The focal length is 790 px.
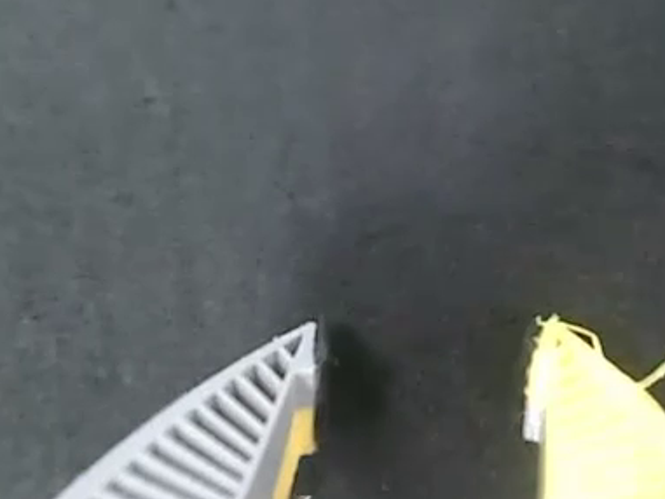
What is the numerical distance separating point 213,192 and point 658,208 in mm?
85

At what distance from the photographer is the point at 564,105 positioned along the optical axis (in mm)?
149

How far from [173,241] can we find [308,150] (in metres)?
0.03

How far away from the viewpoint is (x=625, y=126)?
149mm

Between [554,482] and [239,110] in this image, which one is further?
[239,110]

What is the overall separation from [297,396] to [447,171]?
0.06 metres

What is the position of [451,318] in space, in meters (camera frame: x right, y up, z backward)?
(0.023, -0.013, -0.154)

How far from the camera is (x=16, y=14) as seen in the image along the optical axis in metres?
0.15

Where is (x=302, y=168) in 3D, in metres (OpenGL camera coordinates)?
(-0.006, 0.016, -0.153)

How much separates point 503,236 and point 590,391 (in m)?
0.05

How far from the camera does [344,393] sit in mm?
156

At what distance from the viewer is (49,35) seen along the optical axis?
15.3 cm

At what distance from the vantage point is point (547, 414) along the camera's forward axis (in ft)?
0.35

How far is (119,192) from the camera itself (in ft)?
0.51

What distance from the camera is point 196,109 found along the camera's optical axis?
15.3cm

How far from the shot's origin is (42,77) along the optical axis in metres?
0.15

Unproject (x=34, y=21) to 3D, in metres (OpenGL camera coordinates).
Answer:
(-0.057, 0.044, -0.153)

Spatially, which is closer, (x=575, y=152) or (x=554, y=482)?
(x=554, y=482)

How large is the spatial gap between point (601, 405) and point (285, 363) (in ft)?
0.15

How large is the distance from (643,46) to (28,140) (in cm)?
11.9

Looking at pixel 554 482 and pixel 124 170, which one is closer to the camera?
pixel 554 482
